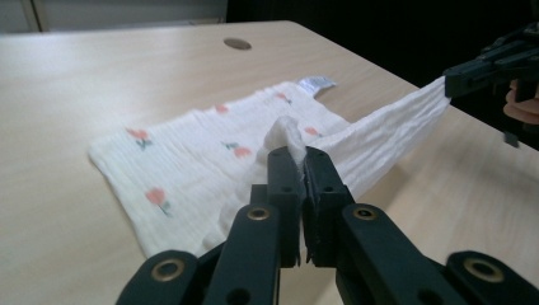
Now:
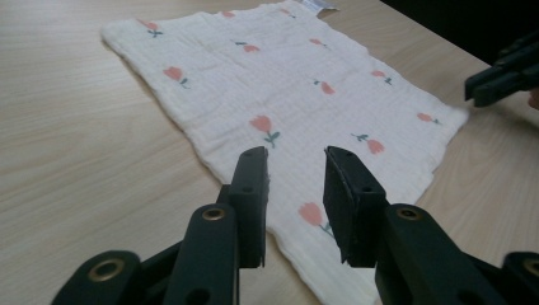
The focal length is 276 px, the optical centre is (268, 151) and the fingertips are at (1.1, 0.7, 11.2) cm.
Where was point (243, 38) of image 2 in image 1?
[235, 138]
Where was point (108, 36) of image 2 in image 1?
[94, 154]
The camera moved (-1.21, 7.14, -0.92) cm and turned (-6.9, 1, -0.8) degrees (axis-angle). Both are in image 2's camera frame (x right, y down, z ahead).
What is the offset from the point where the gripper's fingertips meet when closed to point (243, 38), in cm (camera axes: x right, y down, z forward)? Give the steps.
Match in image 1: (235, 138)
Lens distortion: small
Without the rotation = (235, 138) rotated by (6.9, -1, 0.8) degrees = (230, 104)
Shift in y = 104 - 38 = 66 px
Pixels from centre = 104 - 151 = -47 px
Depth = (focal length * move down - pixels from centre * move ahead) / shift = (276 * 7.14 - (-47) * (-0.92)) / 66 = (1970.64 - 43.24) / 66 = 1927.4 / 66 = 29.2 cm
Right of the camera = (x - centre x) * depth / focal length = (243 - 268) * 29.2 / 276 = -2.6 cm
Down from the camera = (y - centre y) * depth / focal length = (38 - 151) * 29.2 / 276 = -12.0 cm
From the fingertips = (right, down, depth) - fingertips = (-2.6, -12.0, 29.2) - (1.1, 0.7, 11.2) = (-3.7, -12.7, 18.0) cm
Between the fingers? no
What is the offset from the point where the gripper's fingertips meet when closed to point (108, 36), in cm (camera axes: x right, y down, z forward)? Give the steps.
Match in image 1: (94, 154)
Lens distortion: small
Without the rotation = (94, 154) rotated by (6.9, -1, 0.8) degrees = (86, 118)
Shift in y = 118 - 36 = 82 px
Pixels from centre = 118 - 151 = -33 px
Depth = (focal length * move down - pixels from centre * move ahead) / shift = (276 * 7.14 - (-33) * (-0.92)) / 82 = (1970.64 - 30.36) / 82 = 1940.28 / 82 = 23.7 cm
Right of the camera: about -13.9 cm
Down from the camera: about -10.1 cm
From the fingertips = (right, down, depth) - fingertips = (-13.9, -10.1, 23.7) - (1.1, 0.7, 11.2) = (-15.0, -10.8, 12.5) cm
Between the fingers? no
